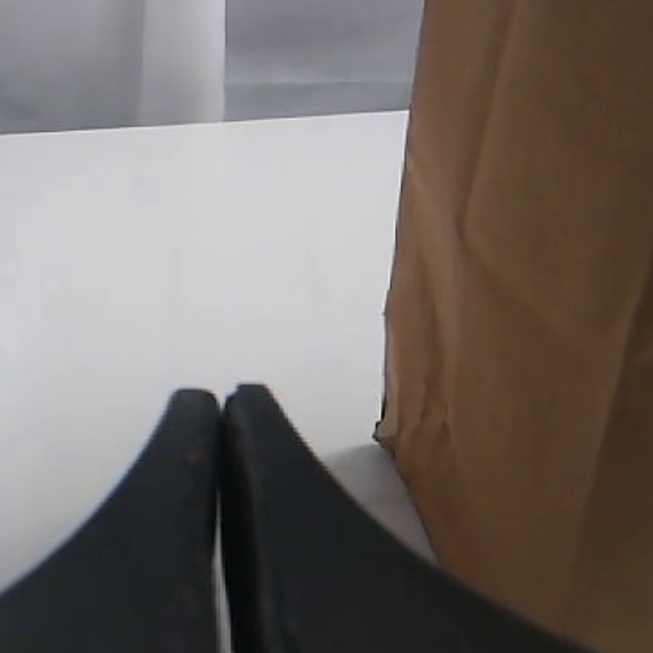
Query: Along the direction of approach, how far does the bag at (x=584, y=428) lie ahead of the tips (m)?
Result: 0.079 m.
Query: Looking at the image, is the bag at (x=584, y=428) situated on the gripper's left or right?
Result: Right.
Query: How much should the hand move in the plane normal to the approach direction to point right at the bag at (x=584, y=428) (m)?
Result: 0.085 m to the right, 0.040 m down.
